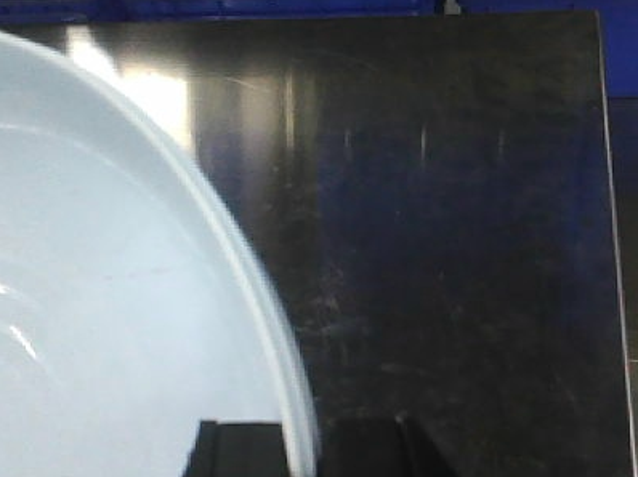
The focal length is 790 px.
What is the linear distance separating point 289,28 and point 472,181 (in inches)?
8.02

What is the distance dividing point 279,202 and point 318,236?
1.41 inches

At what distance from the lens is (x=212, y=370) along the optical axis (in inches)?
6.35

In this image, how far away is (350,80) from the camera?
0.504 metres

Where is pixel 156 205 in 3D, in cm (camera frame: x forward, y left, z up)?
(16.4, 3.4, 0.7)

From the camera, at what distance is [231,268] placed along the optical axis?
0.120 m

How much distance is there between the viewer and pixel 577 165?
0.422m

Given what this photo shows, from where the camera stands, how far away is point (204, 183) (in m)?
0.135

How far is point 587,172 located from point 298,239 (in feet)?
0.506

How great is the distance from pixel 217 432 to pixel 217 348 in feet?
0.170

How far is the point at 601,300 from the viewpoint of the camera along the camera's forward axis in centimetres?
35.7

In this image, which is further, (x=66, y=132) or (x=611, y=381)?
(x=611, y=381)

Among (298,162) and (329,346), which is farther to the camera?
(298,162)

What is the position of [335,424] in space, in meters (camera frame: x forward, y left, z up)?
(0.106, -0.002, -0.025)

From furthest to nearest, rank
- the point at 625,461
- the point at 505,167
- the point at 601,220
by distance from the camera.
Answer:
1. the point at 505,167
2. the point at 601,220
3. the point at 625,461

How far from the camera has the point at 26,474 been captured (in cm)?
18.0

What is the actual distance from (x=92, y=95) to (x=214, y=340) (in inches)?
2.10

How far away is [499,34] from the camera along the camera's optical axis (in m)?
0.514

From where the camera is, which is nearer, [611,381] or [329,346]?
[611,381]

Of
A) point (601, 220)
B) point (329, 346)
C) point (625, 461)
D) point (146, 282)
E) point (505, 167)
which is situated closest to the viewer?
point (146, 282)

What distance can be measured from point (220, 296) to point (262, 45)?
427 mm

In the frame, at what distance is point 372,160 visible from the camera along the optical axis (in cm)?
44.9

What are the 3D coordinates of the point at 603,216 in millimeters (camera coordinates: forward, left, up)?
(394, -139, 11)
